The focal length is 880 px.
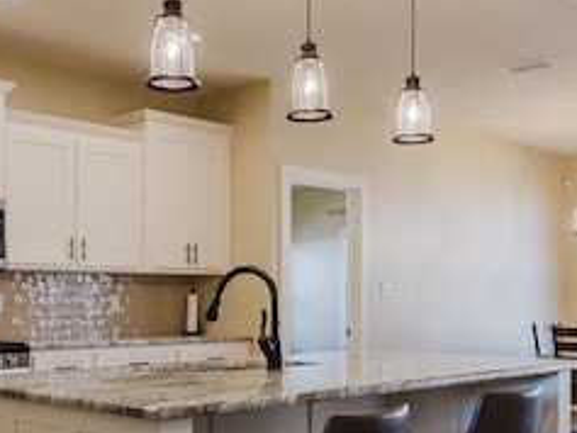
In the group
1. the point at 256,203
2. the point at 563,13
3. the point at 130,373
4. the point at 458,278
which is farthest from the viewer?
the point at 458,278

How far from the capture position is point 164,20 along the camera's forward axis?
108 inches

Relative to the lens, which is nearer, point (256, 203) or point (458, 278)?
point (256, 203)

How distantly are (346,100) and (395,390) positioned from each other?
13.7ft

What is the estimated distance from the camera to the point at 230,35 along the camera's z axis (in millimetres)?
5040

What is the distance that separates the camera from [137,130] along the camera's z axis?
574 cm

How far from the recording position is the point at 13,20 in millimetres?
4787

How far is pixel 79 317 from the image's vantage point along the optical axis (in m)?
5.60

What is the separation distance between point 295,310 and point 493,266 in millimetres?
2161

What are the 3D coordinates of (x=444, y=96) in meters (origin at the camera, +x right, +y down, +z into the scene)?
(1.11, -0.85, 6.56)

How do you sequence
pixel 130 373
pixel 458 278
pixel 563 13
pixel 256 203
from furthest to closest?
pixel 458 278
pixel 256 203
pixel 563 13
pixel 130 373

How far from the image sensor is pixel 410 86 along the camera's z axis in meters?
3.48

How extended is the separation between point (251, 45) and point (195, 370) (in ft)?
9.07

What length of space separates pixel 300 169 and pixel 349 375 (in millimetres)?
3430

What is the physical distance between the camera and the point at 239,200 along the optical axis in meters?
6.07

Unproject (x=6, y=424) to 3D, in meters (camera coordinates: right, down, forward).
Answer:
(-0.78, 0.58, 2.37)

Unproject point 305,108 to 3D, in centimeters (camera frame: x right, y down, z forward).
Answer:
(5, -37, 315)

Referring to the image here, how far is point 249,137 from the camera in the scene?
6.06 m

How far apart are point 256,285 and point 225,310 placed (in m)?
0.34

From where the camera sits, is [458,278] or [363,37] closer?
[363,37]

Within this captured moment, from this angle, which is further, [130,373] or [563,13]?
[563,13]

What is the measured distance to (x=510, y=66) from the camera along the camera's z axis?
579 cm

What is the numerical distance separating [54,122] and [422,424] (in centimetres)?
303
